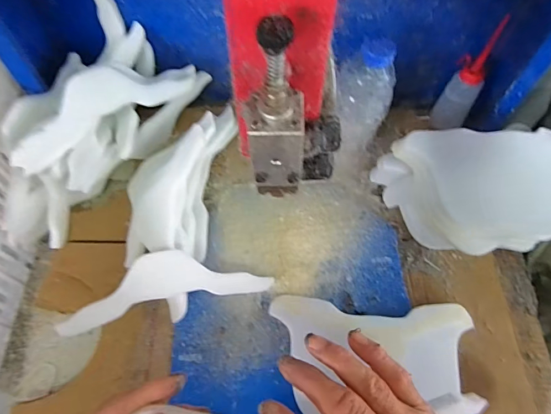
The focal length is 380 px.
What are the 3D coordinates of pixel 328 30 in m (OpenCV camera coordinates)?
(0.029, -0.097, 0.211)

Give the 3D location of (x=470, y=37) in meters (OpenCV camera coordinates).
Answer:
(0.283, -0.246, 0.555)

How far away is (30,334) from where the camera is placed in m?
0.489

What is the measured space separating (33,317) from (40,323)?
0.013m

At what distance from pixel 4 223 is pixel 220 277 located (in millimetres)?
296

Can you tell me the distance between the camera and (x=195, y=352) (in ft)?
1.530

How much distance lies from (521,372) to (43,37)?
73.6 cm

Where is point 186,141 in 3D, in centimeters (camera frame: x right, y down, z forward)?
(-12.0, -8.7, 51.5)

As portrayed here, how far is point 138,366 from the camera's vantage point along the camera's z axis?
0.457 metres

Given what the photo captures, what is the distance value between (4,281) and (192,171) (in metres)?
0.306

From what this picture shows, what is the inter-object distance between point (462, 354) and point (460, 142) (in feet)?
0.871

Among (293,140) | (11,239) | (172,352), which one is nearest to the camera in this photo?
(293,140)

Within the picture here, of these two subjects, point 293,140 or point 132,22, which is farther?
point 132,22

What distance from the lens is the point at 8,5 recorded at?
0.438 meters

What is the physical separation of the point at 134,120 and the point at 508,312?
576 mm

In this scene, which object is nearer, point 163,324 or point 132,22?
point 163,324

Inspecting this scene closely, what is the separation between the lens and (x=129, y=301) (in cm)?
45.3

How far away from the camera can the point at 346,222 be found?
1.791ft

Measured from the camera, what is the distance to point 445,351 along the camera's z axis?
0.451 meters

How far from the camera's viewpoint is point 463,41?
1.842 ft

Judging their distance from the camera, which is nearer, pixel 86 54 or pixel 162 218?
pixel 162 218

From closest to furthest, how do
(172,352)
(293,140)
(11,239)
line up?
(293,140) < (172,352) < (11,239)

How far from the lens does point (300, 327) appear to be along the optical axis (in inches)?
18.58
